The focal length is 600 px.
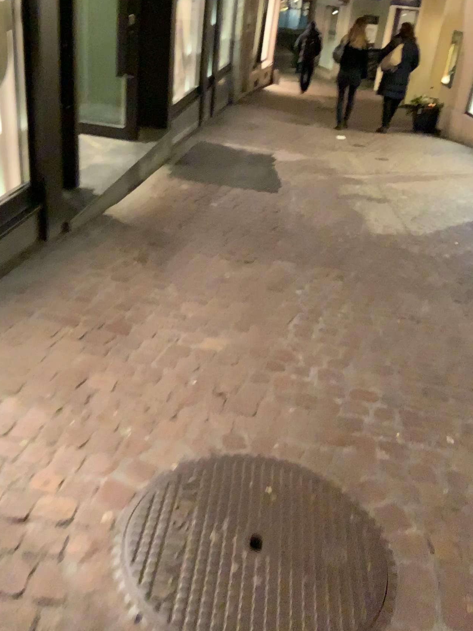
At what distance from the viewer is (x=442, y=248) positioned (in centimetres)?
442

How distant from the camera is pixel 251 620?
4.57 feet

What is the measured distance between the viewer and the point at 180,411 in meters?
2.11

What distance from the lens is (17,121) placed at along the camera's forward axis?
2.95 meters

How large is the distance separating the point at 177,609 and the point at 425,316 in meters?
2.25

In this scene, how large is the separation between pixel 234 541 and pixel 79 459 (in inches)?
21.0

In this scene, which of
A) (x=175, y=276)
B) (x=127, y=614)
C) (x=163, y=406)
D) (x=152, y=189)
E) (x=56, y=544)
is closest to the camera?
(x=127, y=614)

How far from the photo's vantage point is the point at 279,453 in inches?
77.4

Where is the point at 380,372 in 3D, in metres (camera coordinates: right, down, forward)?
(0.62, 0.24, 2.57)

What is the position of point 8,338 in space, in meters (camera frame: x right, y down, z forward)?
(-0.90, 0.09, 2.40)

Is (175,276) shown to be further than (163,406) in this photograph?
Yes

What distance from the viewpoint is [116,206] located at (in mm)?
4202

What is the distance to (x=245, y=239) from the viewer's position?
3.96 m

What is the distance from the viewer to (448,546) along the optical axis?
1680 millimetres

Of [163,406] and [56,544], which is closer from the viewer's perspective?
[56,544]

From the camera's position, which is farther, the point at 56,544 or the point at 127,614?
the point at 56,544

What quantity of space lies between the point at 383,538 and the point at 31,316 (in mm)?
1693

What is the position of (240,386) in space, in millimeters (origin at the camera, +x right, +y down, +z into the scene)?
(13, 270, 2308)

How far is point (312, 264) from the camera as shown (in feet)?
12.2

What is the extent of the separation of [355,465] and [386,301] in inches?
60.7

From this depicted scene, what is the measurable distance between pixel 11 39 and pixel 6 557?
7.70ft

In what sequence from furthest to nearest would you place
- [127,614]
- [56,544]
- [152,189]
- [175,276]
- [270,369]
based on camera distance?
[152,189]
[175,276]
[270,369]
[56,544]
[127,614]

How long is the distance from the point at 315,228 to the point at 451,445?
2564 millimetres
